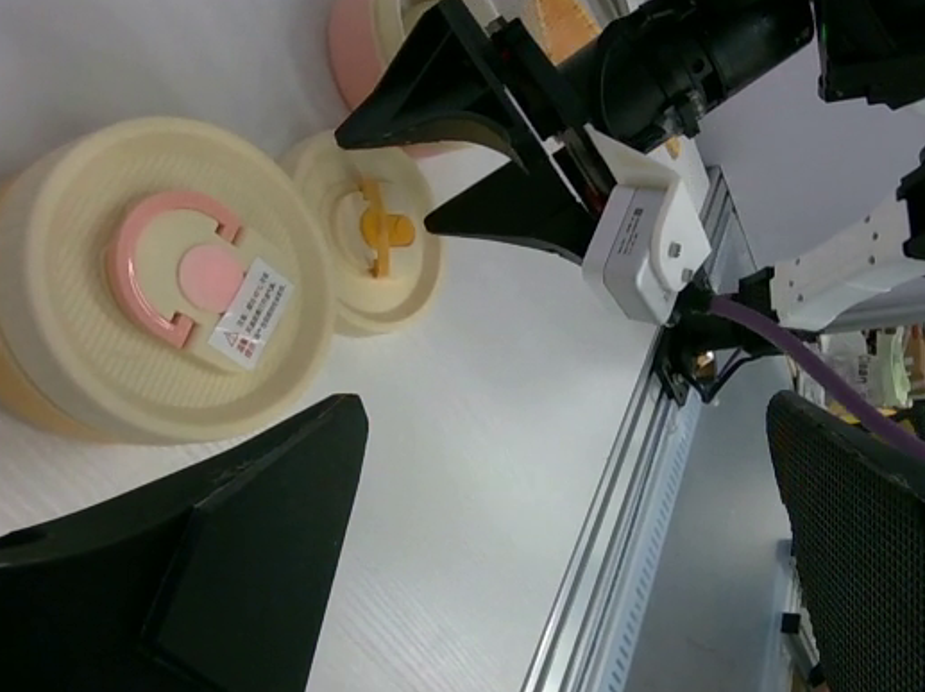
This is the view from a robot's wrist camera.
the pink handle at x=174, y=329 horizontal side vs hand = Left
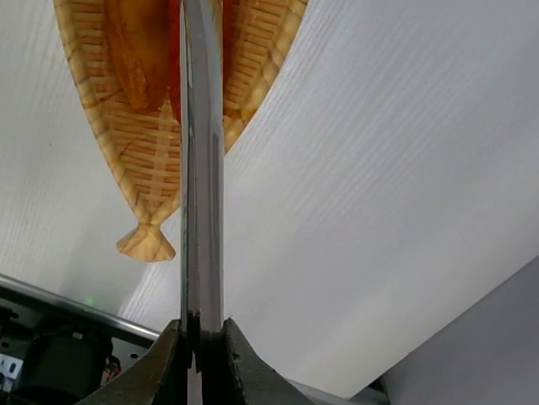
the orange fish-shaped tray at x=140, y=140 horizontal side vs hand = Left
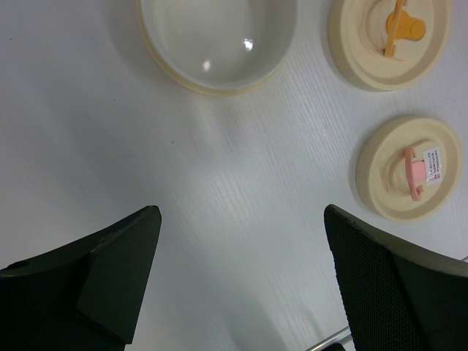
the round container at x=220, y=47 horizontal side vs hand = Left
